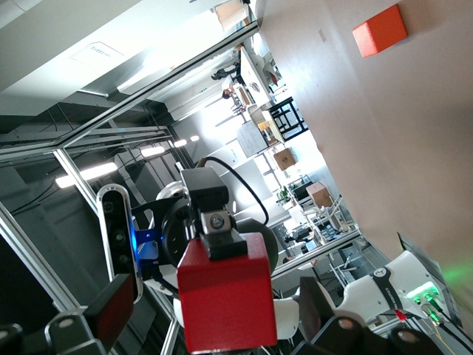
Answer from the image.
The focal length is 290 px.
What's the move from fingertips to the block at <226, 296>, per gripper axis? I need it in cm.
0.4 cm right, 0.3 cm down, 1.1 cm back
